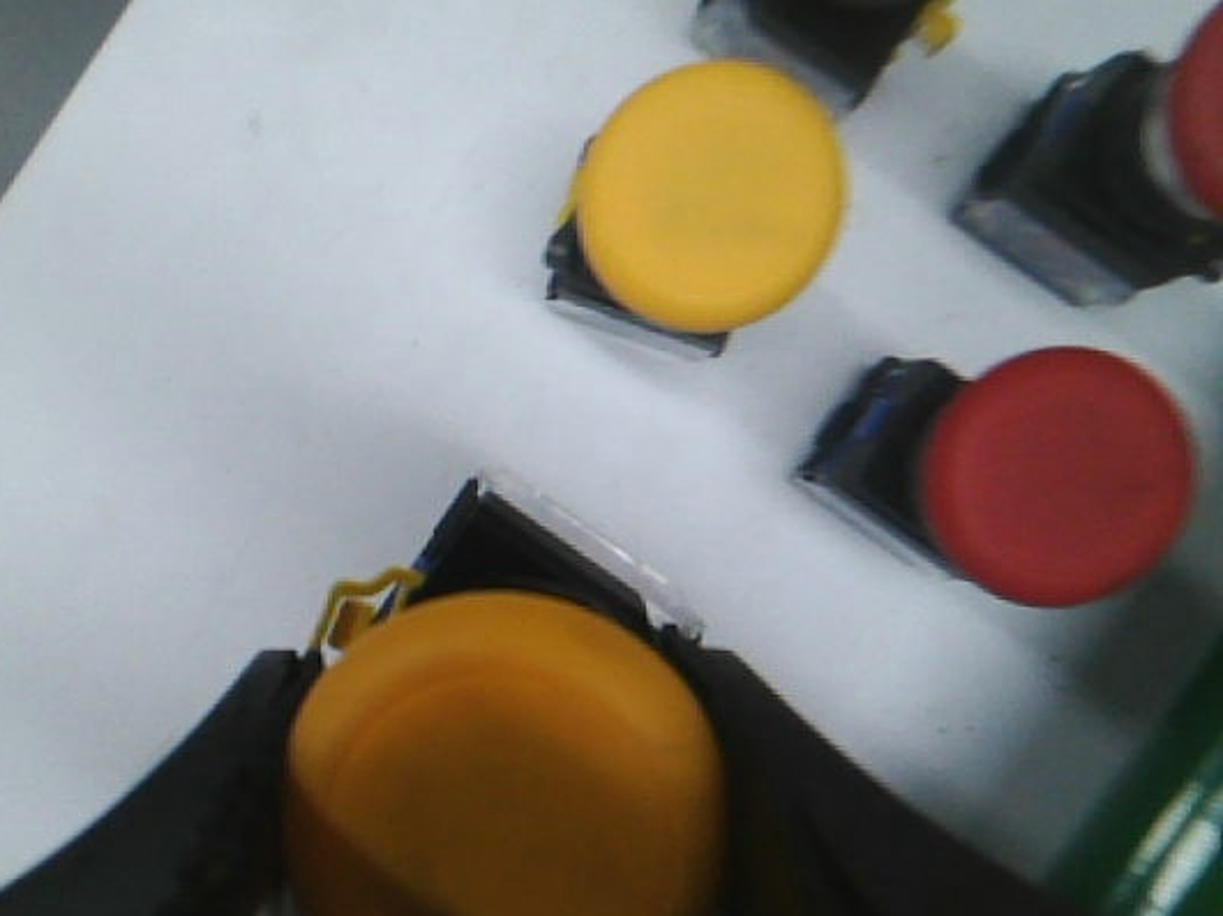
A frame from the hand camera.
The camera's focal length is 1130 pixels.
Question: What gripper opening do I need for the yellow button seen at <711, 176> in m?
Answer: 0.038 metres.

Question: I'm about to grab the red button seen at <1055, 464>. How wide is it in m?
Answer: 0.038 metres.

